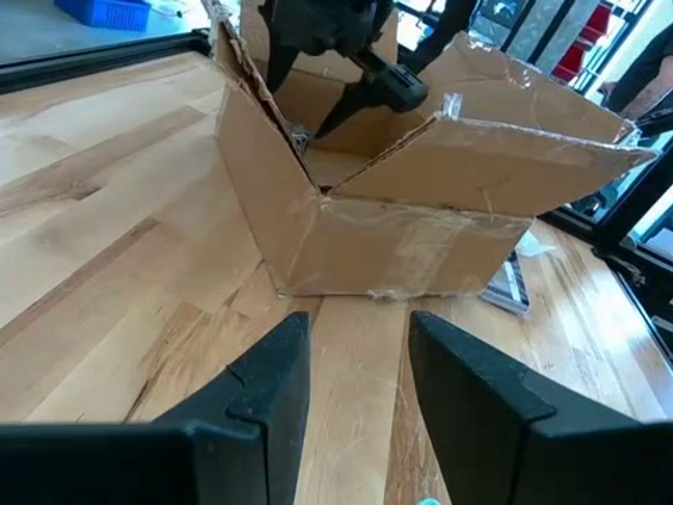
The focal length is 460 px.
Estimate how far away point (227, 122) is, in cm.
46.1
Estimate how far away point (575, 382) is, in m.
0.407
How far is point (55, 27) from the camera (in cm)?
304.4
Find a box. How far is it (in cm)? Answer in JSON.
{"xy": [393, 215], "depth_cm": 31.0}
